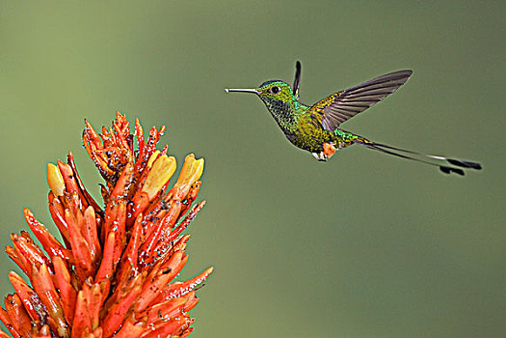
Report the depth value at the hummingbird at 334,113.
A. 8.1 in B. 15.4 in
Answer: B
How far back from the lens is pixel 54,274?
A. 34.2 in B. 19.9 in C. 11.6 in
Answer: C
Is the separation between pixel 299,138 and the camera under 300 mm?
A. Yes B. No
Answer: B
